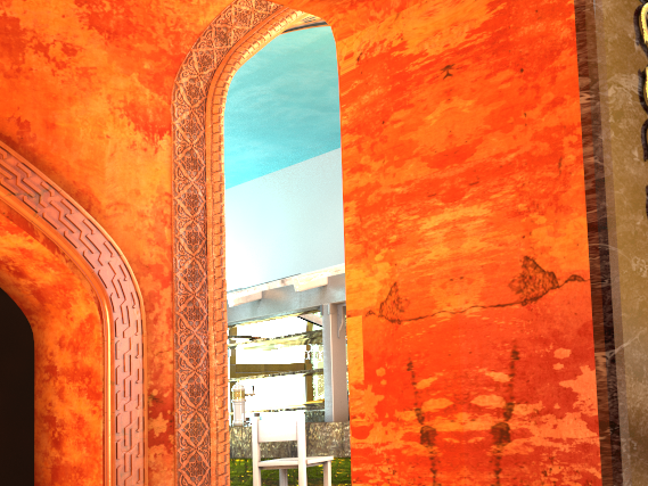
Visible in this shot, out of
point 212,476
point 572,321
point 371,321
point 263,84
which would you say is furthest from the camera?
point 263,84

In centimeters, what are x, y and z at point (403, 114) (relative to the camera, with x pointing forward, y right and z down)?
(321, 26, -42)

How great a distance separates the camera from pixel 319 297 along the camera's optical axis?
9.28 metres

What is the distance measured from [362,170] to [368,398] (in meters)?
0.78

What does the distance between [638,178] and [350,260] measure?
1.10 metres

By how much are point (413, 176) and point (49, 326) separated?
3.04m

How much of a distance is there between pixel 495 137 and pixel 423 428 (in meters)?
0.93

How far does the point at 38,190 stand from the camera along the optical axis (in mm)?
4978

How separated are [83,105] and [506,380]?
3221mm

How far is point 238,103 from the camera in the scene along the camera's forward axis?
1001cm

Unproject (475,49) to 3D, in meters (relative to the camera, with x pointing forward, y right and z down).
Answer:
(2.97, 0.46, -0.59)

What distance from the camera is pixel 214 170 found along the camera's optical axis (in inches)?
218

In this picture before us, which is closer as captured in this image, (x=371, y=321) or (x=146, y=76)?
(x=371, y=321)

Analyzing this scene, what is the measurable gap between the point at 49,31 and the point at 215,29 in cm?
96

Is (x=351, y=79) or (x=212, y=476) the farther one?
(x=212, y=476)

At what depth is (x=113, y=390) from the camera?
503 cm

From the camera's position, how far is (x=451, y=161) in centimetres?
301

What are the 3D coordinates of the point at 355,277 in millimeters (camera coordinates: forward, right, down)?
(3348, 118, 118)

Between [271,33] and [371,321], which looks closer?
[371,321]

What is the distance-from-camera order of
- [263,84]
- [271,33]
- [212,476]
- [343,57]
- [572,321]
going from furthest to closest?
[263,84] > [271,33] > [212,476] > [343,57] > [572,321]

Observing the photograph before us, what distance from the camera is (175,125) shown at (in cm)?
551

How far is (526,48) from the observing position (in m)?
2.80

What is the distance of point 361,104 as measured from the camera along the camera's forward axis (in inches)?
134
